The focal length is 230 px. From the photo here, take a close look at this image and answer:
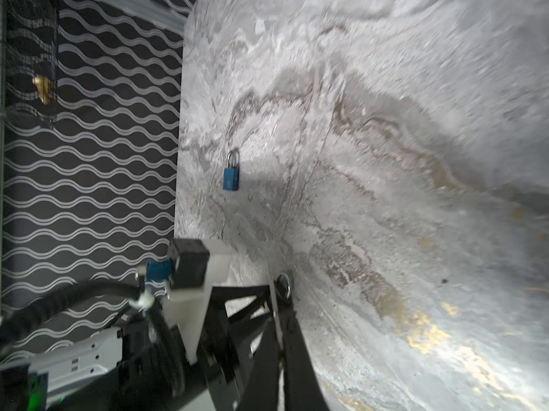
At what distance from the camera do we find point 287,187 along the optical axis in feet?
0.889

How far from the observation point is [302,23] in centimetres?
25.3

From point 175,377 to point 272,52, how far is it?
1.116ft

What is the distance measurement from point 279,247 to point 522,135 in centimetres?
22.5

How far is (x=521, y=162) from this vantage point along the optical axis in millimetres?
114

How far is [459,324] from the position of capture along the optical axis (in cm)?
13.5

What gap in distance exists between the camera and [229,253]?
0.653ft

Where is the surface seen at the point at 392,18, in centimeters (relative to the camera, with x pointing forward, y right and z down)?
(16.9, 9.0, -13.4)

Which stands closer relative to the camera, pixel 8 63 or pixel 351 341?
pixel 351 341

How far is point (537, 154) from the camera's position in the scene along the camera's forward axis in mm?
109

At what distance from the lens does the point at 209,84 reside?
49.2 centimetres

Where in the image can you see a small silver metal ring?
(284,283)

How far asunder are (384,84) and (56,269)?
0.839 m

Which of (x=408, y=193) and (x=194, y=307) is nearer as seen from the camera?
(x=408, y=193)

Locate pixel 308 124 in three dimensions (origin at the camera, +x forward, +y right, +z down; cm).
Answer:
(24.4, 3.7, -8.1)

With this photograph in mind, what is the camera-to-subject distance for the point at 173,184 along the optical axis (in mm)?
780

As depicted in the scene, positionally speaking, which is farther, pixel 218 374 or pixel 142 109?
pixel 142 109

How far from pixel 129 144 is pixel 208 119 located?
1.171ft

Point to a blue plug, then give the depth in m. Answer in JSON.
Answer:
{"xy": [158, 272], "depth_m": 0.179}
